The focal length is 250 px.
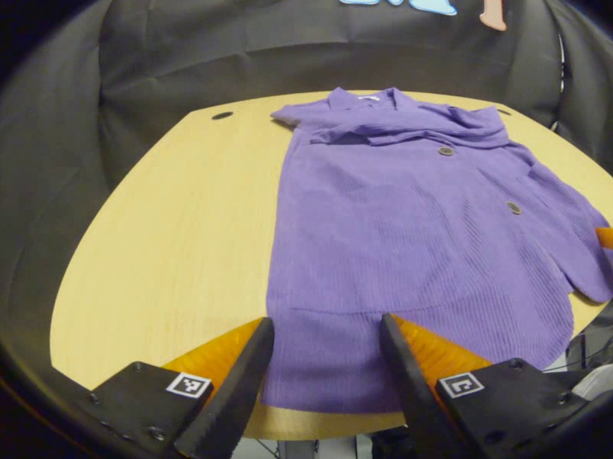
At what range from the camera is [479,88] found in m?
0.523

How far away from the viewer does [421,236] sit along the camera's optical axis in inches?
8.06

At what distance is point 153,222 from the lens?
274 millimetres

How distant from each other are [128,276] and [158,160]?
1.025ft

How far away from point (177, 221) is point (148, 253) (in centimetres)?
5.8

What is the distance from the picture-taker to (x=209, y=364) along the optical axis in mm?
91

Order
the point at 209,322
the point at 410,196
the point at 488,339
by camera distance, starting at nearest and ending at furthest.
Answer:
the point at 488,339
the point at 209,322
the point at 410,196

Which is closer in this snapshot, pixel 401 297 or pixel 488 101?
pixel 401 297

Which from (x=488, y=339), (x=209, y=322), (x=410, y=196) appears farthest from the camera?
(x=410, y=196)

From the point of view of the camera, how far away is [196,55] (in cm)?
52.8

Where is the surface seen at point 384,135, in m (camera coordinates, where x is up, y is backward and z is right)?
(0.164, -0.334, 0.117)

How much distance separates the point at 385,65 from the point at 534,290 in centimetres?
73.4

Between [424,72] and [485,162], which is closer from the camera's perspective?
[485,162]

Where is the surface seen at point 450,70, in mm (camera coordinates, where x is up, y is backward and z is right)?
(557, -496, 429)

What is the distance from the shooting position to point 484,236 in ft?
0.628

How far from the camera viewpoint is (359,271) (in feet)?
0.623

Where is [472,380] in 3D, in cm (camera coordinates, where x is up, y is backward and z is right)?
(-6.6, -5.8, 5.9)

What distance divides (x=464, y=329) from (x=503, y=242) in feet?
0.377

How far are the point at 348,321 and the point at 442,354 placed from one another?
0.255 feet

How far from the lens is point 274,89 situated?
65.3 cm

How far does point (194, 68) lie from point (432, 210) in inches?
33.26

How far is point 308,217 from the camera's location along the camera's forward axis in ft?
0.794

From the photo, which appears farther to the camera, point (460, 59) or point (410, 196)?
point (460, 59)
